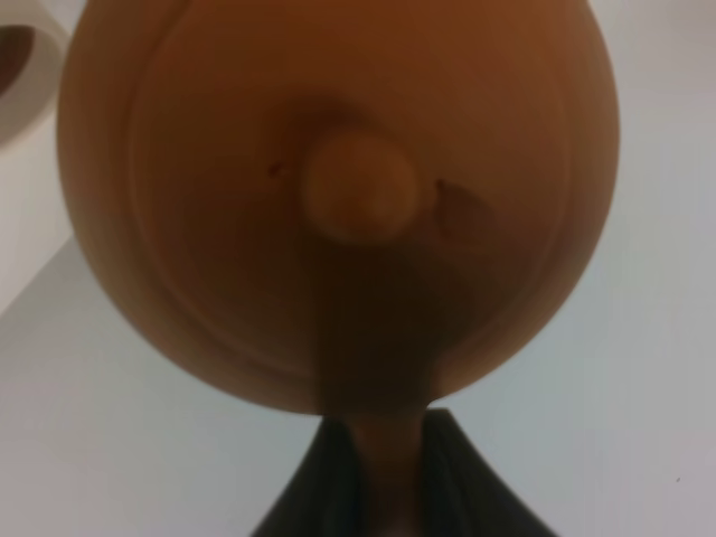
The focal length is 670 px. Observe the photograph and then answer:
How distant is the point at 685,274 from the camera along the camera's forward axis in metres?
0.289

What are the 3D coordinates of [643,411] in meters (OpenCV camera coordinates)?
(0.129, 0.062, 0.305)

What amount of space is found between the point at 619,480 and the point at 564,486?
25mm

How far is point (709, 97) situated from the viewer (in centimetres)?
27.1

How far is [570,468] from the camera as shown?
0.315 metres

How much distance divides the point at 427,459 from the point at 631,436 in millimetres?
243

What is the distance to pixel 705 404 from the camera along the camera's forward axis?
30.2 cm

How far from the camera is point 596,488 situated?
31.5cm

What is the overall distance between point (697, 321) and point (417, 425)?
23.2cm

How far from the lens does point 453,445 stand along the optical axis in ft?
0.328

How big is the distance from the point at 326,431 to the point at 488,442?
0.224 m

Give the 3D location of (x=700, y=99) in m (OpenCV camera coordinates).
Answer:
(0.138, -0.070, 0.272)

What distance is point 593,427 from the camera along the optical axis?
0.309 meters

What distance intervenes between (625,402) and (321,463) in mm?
246

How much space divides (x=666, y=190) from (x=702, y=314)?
5.7 centimetres

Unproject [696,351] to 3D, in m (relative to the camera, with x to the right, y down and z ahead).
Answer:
(0.148, 0.034, 0.296)

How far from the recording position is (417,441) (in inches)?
4.08

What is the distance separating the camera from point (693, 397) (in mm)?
302
